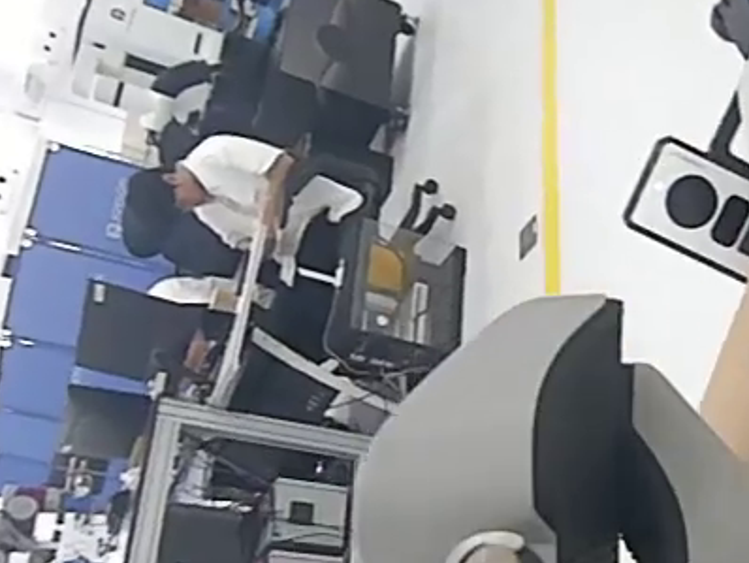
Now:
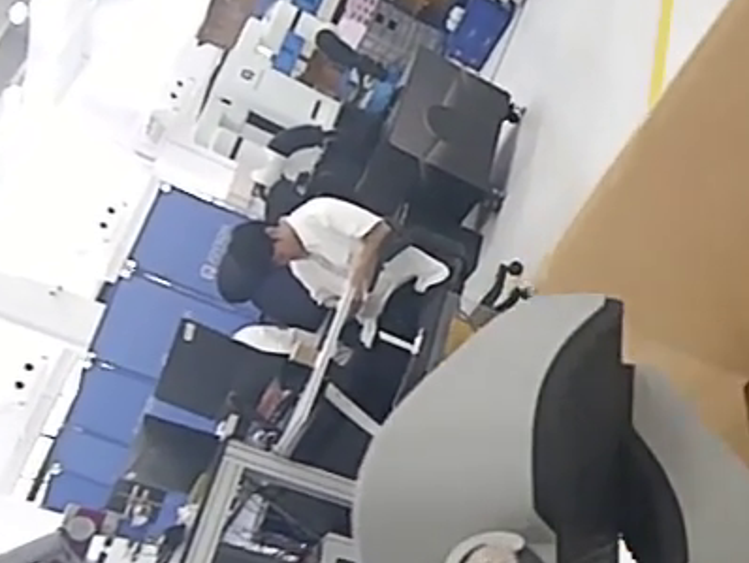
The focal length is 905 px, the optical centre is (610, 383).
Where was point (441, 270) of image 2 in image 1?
[353, 197]
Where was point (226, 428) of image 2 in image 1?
[156, 387]
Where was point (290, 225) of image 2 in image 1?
[188, 168]
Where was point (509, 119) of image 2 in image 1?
[403, 31]
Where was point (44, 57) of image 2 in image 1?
out of view
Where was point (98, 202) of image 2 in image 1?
out of view
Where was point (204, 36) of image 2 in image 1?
out of view
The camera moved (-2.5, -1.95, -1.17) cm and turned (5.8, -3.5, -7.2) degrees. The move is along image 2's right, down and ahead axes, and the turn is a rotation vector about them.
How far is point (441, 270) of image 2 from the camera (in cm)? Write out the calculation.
Same point in image 1: (353, 197)
Lens distortion: small
Without the rotation = (353, 197) rotated by (-5.8, 3.5, 7.2) degrees = (434, 266)
Disparity in x = 434 - 441 = -7 px, too small to triangulate
Depth ≈ 365.2 cm
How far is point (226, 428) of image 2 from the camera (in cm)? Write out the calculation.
Same point in image 1: (156, 387)
Lens distortion: too large to triangulate
Depth ≈ 332.8 cm
